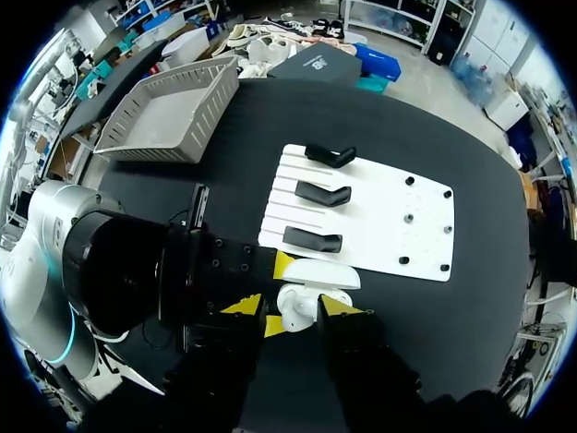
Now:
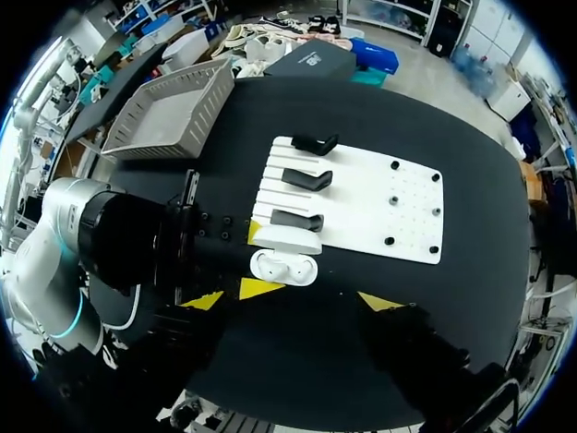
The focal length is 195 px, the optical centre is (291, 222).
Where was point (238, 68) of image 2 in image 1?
[240, 69]
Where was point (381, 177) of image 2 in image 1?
[397, 193]
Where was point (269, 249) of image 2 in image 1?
[298, 284]
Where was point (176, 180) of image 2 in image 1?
[175, 185]
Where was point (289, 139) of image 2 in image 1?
[302, 149]
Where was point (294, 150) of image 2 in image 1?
[307, 161]
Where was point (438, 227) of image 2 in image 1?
[448, 245]
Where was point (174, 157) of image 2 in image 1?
[172, 161]
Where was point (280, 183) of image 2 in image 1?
[292, 196]
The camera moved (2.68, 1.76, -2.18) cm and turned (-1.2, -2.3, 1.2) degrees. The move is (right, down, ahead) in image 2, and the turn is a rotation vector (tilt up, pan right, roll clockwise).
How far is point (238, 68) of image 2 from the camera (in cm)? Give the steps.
Same point in image 1: (240, 69)
Lens distortion: too large to triangulate
Estimated depth ≈ 63.0 cm
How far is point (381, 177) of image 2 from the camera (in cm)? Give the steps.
Same point in image 1: (397, 193)
Lens distortion: too large to triangulate
Estimated depth ≈ 27.0 cm
